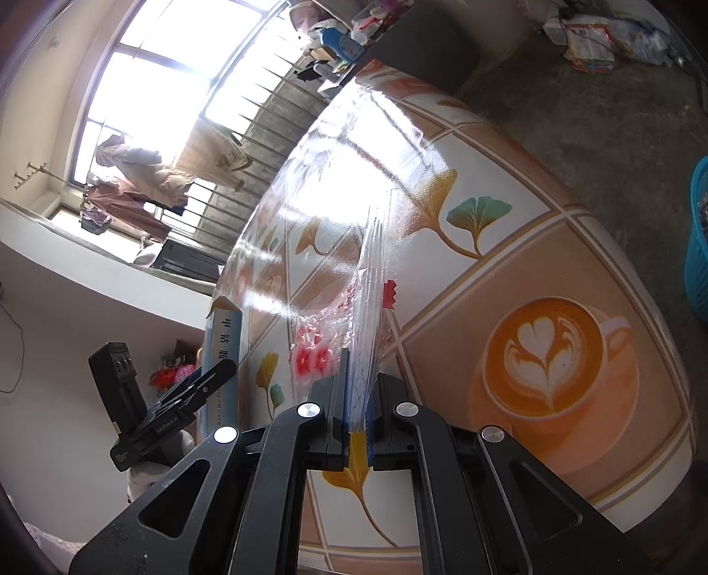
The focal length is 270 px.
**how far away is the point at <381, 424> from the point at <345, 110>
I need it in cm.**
38.3 cm

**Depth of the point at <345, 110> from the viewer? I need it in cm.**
31.9 cm

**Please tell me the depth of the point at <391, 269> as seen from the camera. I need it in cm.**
15.1 cm

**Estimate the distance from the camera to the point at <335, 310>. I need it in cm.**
17.8 cm

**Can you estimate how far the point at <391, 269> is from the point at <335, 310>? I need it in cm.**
5.0 cm

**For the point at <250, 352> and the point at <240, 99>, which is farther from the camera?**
the point at <240, 99>

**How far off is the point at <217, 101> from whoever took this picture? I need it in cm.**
164.2 cm

